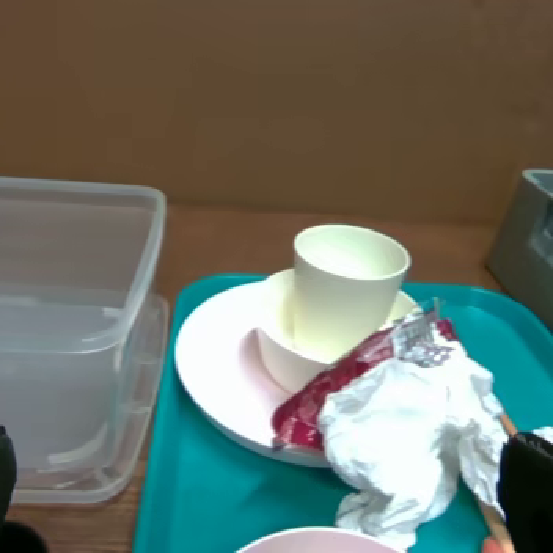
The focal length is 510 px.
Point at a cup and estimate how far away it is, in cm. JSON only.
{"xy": [346, 303], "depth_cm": 31.0}
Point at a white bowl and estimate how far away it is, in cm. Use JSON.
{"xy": [294, 366], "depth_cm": 31.5}
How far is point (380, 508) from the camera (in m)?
0.243
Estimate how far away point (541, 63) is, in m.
0.546
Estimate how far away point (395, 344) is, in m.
0.275
